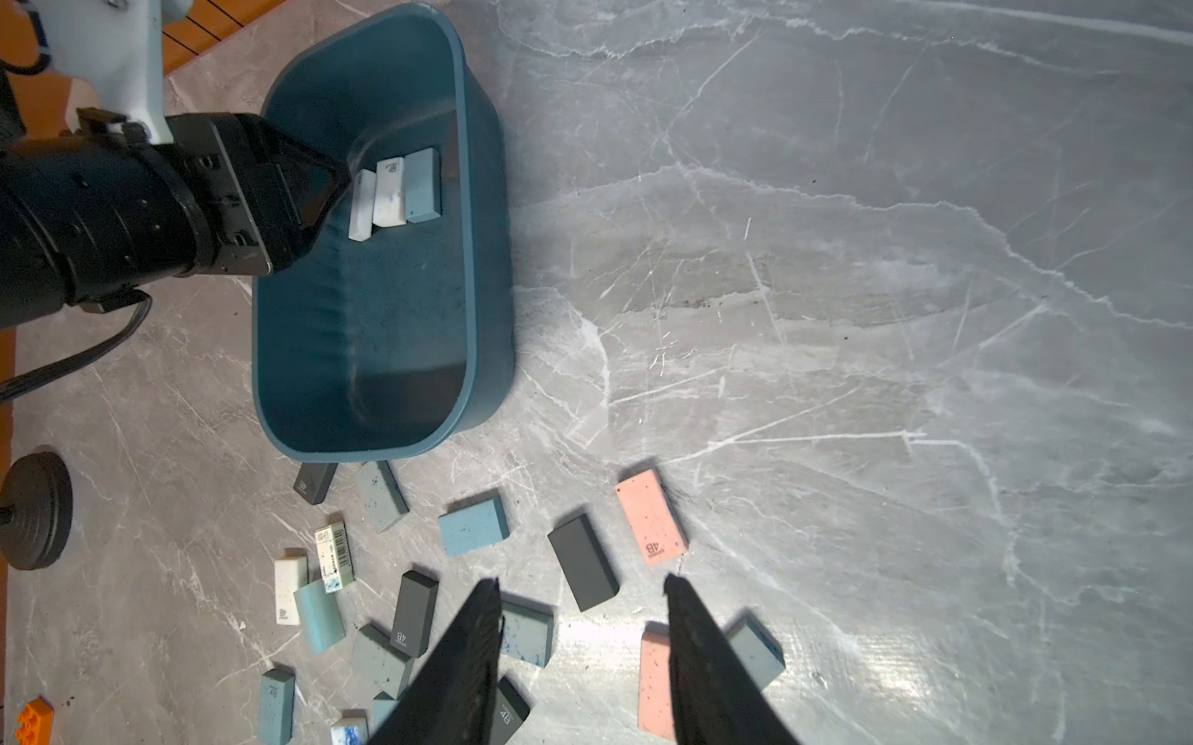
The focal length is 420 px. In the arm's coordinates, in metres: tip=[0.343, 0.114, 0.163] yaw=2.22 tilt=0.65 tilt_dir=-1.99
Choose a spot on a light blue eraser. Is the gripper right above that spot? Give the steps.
Light blue eraser: at (474, 526)
Spot straight below the gripper: (677, 487)
Offset right in the image ≈ -0.127 m
Offset up in the image ≈ -0.029 m
Image right, in the arm's axes = (cos(yaw), sin(yaw)) = (cos(2.22), sin(2.22)) = (-0.605, 0.797)
Image up, in the arm's axes = (-sin(yaw), cos(yaw)) = (-0.797, -0.605)
Move = offset right × image right + offset up × image up = -0.127 × (-0.605, 0.797) + (-0.029) × (-0.797, -0.605) = (0.100, -0.084) m
Target = tip + move = (0.343, 0.114) + (0.100, -0.084) = (0.443, 0.030) m
Length of the move = √(0.100² + (-0.084)²) = 0.131 m
Lined up (within 0.02 m)? 0.131 ≥ 0.02, so no
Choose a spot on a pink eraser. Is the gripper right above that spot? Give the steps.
Pink eraser: at (640, 492)
Spot straight below the gripper: (677, 487)
Offset right in the image ≈ -0.020 m
Offset up in the image ≈ -0.003 m
Image right, in the arm's axes = (cos(yaw), sin(yaw)) = (cos(2.22), sin(2.22)) = (-0.605, 0.797)
Image up, in the arm's axes = (-sin(yaw), cos(yaw)) = (-0.797, -0.605)
Move = offset right × image right + offset up × image up = -0.020 × (-0.605, 0.797) + (-0.003) × (-0.797, -0.605) = (0.014, -0.014) m
Target = tip + move = (0.343, 0.114) + (0.014, -0.014) = (0.357, 0.100) m
Length of the move = √(0.014² + (-0.014)²) = 0.01980 m
Lined up (within 0.02 m)? 0.01980 < 0.02, so yes
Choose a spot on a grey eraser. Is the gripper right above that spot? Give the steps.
Grey eraser: at (420, 588)
Spot straight below the gripper: (677, 487)
Offset right in the image ≈ -0.167 m
Offset up in the image ≈ -0.071 m
Image right, in the arm's axes = (cos(yaw), sin(yaw)) = (cos(2.22), sin(2.22)) = (-0.605, 0.797)
Image up, in the arm's axes = (-sin(yaw), cos(yaw)) = (-0.797, -0.605)
Move = offset right × image right + offset up × image up = -0.167 × (-0.605, 0.797) + (-0.071) × (-0.797, -0.605) = (0.158, -0.090) m
Target = tip + move = (0.343, 0.114) + (0.158, -0.090) = (0.501, 0.024) m
Length of the move = √(0.158² + (-0.090)²) = 0.182 m
Lined up (within 0.02 m)? 0.182 ≥ 0.02, so no
